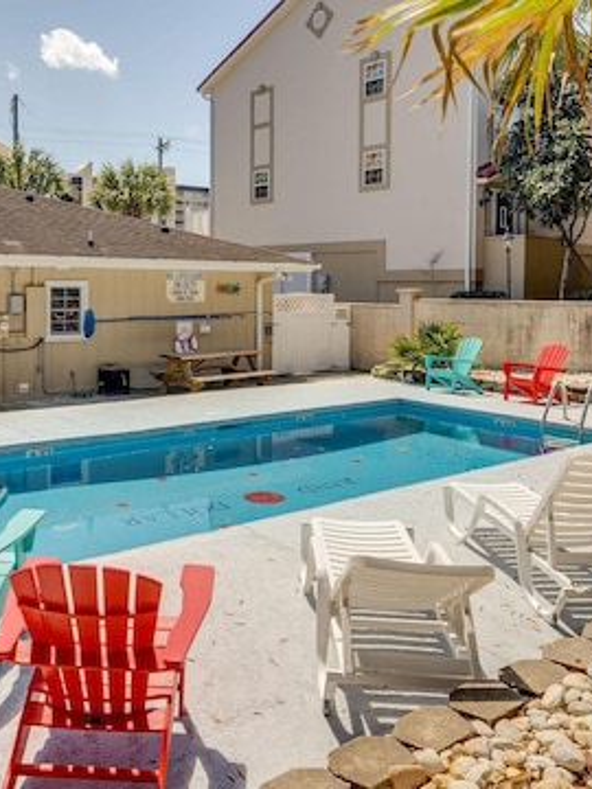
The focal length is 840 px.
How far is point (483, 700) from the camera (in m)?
3.688
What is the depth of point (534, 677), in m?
3.920
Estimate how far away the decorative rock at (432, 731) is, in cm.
342.6
